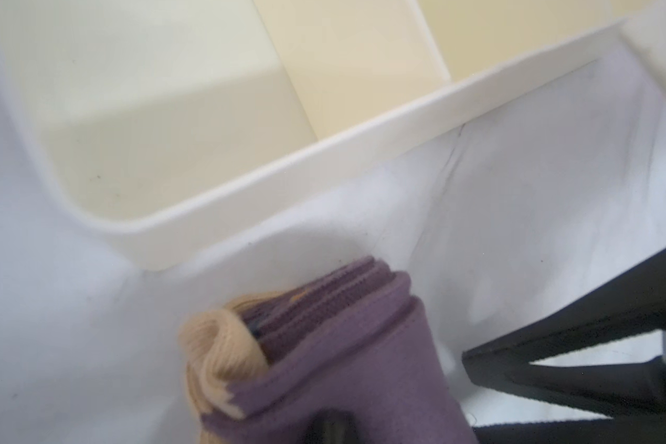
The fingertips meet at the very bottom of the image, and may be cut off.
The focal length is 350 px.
Which way is the cream divided tray at x=218, y=68, left or right of the gripper jaws? -> left
What is the two-direction offset between the gripper axis and the fabric at x=344, y=333? Give it in mm. Just the number. Positive means right and up. -> [3, 27]
By how much should the gripper move forward to bring its tips level with the fabric at x=344, y=333? Give it in mm. Just the number. -> 7
Give me the depth of the cream divided tray at x=218, y=68. Give it in mm. Just the number. -> 121
